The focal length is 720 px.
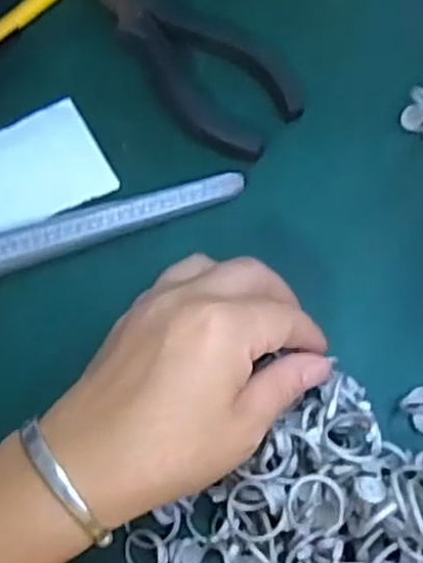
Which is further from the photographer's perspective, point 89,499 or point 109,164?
point 109,164

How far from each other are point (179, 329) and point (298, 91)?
16.0 cm

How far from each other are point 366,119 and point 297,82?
0.038 m

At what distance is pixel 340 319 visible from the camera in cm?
34.3

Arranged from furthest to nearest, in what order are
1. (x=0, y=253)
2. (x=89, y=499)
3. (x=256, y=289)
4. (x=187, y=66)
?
(x=187, y=66)
(x=0, y=253)
(x=256, y=289)
(x=89, y=499)

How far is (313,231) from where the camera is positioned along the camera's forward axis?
349 mm

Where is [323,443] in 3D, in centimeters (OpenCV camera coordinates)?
(4.5, 6.6, 29.5)

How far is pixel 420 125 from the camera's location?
0.363 m

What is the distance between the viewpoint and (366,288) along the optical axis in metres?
0.349

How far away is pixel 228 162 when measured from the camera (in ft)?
1.152

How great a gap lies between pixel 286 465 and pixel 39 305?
0.136 metres

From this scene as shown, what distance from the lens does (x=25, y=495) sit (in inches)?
9.35

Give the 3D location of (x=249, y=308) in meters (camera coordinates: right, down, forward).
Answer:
(0.014, 0.010, 0.269)

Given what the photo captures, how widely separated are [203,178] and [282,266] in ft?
0.183

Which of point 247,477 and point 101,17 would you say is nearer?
point 247,477

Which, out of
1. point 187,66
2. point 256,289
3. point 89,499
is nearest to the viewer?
point 89,499

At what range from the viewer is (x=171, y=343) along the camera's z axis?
0.253 metres

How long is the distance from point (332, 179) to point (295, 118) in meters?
0.035

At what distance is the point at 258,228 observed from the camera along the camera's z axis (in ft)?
1.131

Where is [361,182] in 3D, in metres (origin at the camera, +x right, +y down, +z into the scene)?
(0.071, -0.047, 0.358)

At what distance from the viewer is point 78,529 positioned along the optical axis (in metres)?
0.241

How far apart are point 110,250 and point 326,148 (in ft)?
0.376

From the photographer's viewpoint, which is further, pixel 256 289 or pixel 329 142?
pixel 329 142
